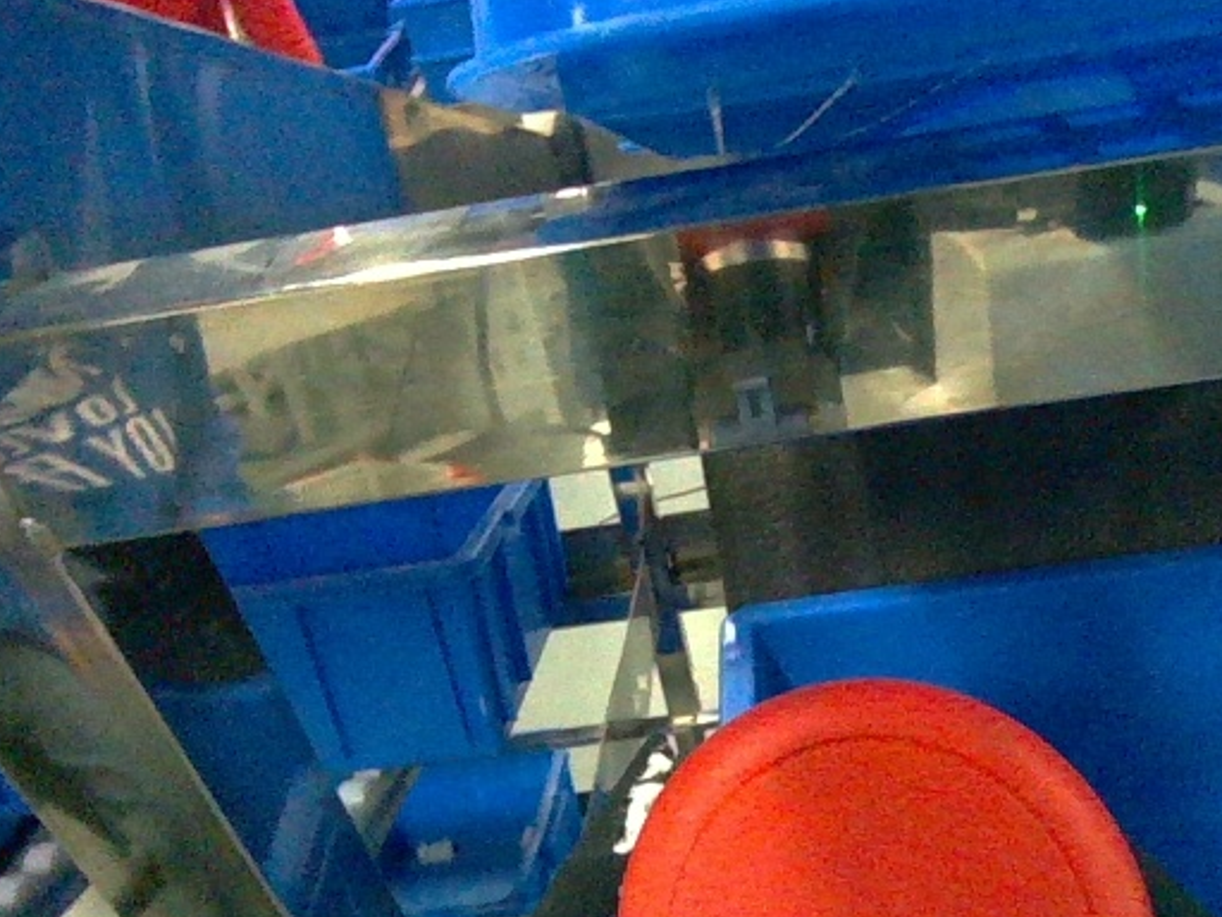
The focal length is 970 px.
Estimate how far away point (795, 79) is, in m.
0.144
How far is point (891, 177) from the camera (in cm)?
15.5
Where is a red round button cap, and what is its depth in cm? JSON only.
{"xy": [881, 899], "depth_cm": 7.2}
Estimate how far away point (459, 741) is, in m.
0.740
